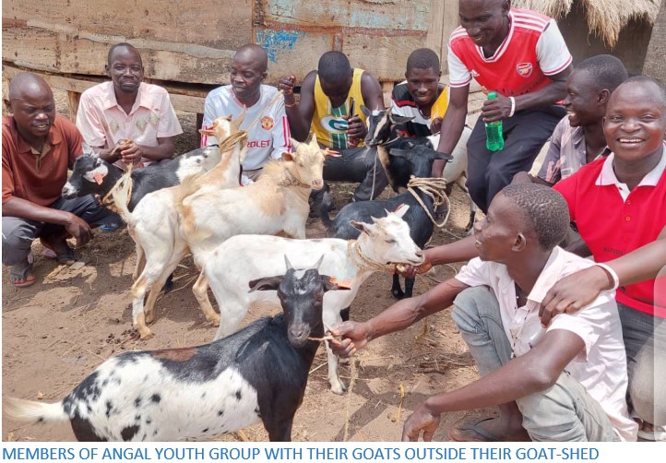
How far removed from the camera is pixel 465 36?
16.1 ft

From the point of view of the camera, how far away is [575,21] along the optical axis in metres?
10.5

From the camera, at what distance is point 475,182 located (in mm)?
5254

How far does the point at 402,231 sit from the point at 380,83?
12.5 ft

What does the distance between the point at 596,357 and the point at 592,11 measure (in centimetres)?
761

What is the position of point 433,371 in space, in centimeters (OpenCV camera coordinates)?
(69, 96, 419)

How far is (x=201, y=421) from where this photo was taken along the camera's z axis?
2.94 meters

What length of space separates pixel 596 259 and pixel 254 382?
1.98 metres

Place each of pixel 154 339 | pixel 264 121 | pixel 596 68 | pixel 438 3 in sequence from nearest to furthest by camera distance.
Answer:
pixel 596 68, pixel 154 339, pixel 264 121, pixel 438 3

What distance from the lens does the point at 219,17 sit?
6.62 m

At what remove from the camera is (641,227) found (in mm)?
3156

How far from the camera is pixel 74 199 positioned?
18.7ft

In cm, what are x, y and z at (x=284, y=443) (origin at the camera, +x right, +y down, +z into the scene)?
(-22, 97, 279)

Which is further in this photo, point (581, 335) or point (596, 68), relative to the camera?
point (596, 68)

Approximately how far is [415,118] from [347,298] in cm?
308

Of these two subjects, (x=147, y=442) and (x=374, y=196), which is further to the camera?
(x=374, y=196)

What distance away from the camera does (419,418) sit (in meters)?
2.75

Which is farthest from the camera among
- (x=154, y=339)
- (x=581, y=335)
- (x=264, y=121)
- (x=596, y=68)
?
(x=264, y=121)

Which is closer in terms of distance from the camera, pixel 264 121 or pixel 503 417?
pixel 503 417

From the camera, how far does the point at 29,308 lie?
16.6ft

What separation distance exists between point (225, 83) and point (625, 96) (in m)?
4.78

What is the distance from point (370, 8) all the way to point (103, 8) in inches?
119

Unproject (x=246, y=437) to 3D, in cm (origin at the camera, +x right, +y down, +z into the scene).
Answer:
(-51, 122, 360)
